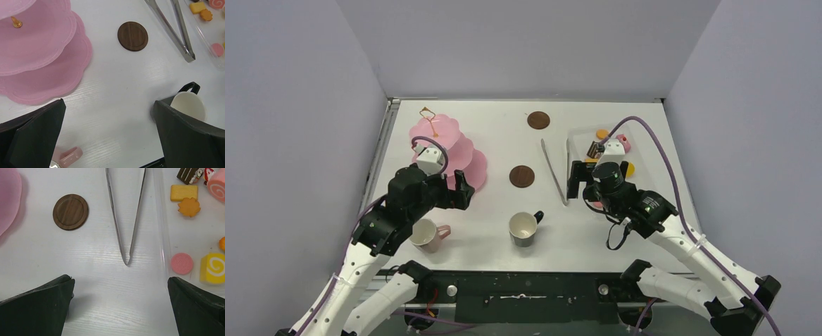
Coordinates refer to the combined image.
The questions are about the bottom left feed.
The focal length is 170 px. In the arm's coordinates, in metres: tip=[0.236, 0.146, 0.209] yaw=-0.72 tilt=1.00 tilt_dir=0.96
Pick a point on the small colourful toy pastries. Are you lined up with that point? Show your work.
Small colourful toy pastries: at (217, 268)
Where the gripper would land if lowered straight down: (136, 279)
Offset right in the image ≈ 0.148 m
Offset up in the image ≈ 0.021 m
Image right, in the arm's axes = (cos(yaw), sin(yaw)) = (cos(-0.72), sin(-0.72)) = (0.752, -0.659)
Image up, in the arm's axes = (-sin(yaw), cos(yaw)) = (0.659, 0.752)
Move = offset right × image right + offset up × image up = 0.148 × (0.752, -0.659) + 0.021 × (0.659, 0.752) = (0.125, -0.082) m
Target = tip + move = (0.236, 0.146) + (0.125, -0.082) = (0.361, 0.064) m
Distance to move = √(0.125² + (-0.082)²) = 0.149 m
Lined up (within 0.02 m)? 0.149 ≥ 0.02, so no
